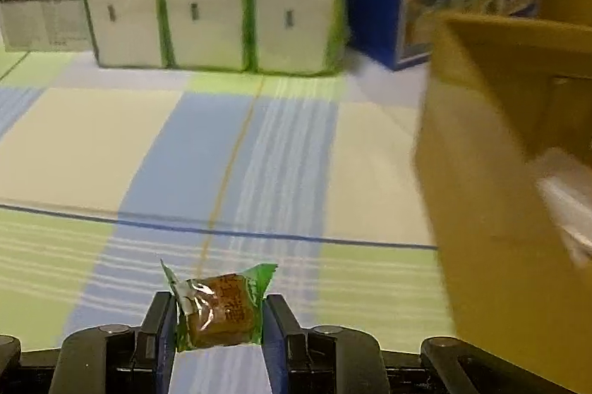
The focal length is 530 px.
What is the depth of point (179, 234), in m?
0.36
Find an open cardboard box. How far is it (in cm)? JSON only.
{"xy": [530, 199], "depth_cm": 18.4}
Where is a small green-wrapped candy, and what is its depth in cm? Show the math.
Position in the image: (220, 306)
Edges: (219, 275), (219, 346)
Apparent size = 346 - 275 = 71 px
Physical size ≈ 2.1 cm
Depth = focal length · physical size / apparent size = 530 · 2.1 / 71 = 15.7 cm
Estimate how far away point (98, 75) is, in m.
0.54
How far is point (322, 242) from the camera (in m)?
0.35
